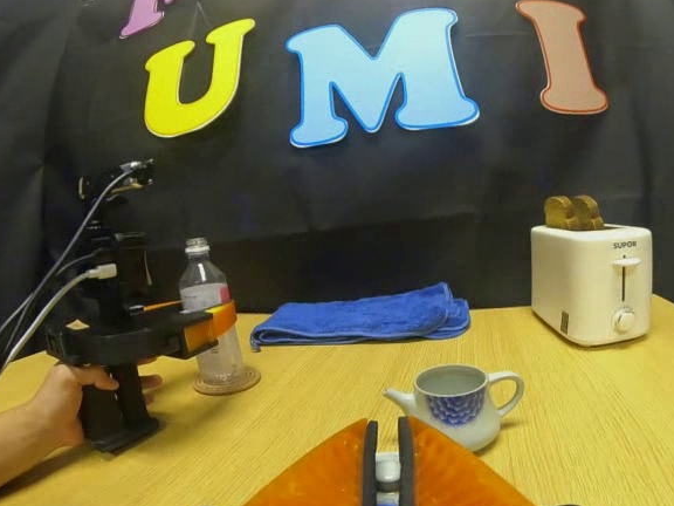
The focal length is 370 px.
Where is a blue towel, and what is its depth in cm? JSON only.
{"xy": [425, 313], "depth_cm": 52.8}
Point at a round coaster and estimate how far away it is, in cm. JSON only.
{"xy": [243, 381], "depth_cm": 38.4}
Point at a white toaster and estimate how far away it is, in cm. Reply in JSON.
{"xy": [592, 264], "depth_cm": 37.8}
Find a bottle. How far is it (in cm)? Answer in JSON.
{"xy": [201, 284], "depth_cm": 35.2}
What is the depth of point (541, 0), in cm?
52.9
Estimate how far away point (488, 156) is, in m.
0.584
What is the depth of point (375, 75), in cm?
58.9
